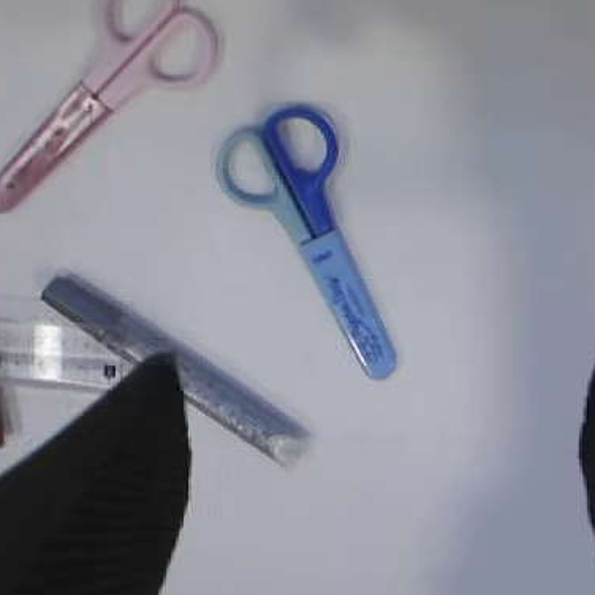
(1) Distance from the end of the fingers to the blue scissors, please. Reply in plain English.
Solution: Around 8.2 inches to the blue scissors.
